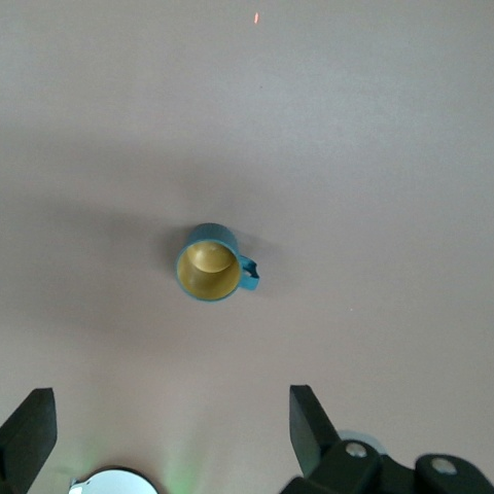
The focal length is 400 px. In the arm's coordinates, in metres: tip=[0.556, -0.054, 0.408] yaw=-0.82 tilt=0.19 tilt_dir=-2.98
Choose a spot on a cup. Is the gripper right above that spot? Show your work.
Cup: at (211, 267)
Going straight down, the gripper lands at: (219, 211)
Error right in the picture ≈ -0.011 m
Error up in the picture ≈ -0.078 m
Picture right, in the arm's axes = (cos(yaw), sin(yaw)) = (cos(-0.82), sin(-0.82)) = (0.682, -0.731)
Picture up, in the arm's axes = (-sin(yaw), cos(yaw)) = (0.731, 0.682)
Move = error right × picture right + error up × picture up = -0.011 × (0.682, -0.731) + (-0.078) × (0.731, 0.682) = (-0.065, -0.045) m
Goal = tip + move = (0.556, -0.054) + (-0.065, -0.045) = (0.491, -0.099) m
Distance to move = √((-0.065)² + (-0.045)²) = 0.079 m
Lined up (within 0.02 m)? 0.079 ≥ 0.02, so no
